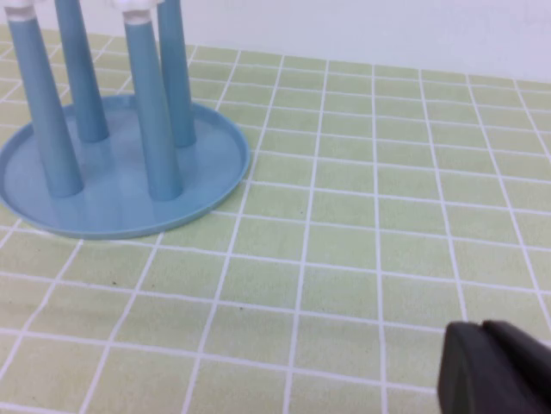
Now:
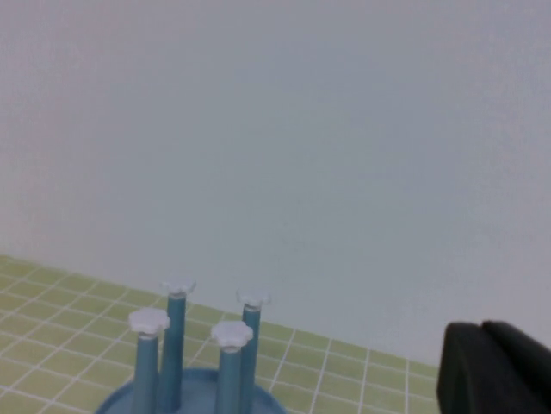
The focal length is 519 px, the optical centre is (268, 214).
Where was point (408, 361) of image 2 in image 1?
[372, 68]
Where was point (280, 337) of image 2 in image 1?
[223, 60]
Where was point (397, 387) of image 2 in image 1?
[361, 93]
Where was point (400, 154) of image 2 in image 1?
out of view
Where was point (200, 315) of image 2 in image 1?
[123, 46]
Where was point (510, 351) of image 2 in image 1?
on the gripper
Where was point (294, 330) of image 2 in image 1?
[239, 52]
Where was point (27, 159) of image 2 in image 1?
out of view
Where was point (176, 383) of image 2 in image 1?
[94, 105]
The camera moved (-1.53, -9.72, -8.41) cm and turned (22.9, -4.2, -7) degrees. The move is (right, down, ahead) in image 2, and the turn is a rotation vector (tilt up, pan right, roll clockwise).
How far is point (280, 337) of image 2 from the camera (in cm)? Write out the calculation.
In image 1: (223, 60)
Lens distortion: small
Corrected for the turn = (223, 60) rotated by (-22.9, 4.2, 7) degrees = (268, 270)
Disparity in y = 270 − 337 = -67 px
Pixels from centre = 270 − 214 = 56 px
Depth = (focal length × move down − pixels from centre × move ahead) ÷ disparity = (519 × (-9.72) − 56 × (-8.41)) ÷ (-67) = (-5044.68 − (-470.96)) ÷ (-67) = -4573.72 ÷ (-67) = 68.3 cm
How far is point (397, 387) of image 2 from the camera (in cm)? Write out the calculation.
In image 1: (361, 93)
Lens distortion: small
Corrected for the turn = (361, 93) rotated by (-22.9, 4.2, 7) degrees = (402, 318)
Disparity in y = 318 − 387 = -69 px
Pixels from centre = 318 − 214 = 104 px
Depth = (focal length × move down − pixels from centre × move ahead) ÷ disparity = (519 × (-9.72) − 104 × (-8.41)) ÷ (-69) = (-5044.68 − (-874.64)) ÷ (-69) = -4170.04 ÷ (-69) = 60.4 cm
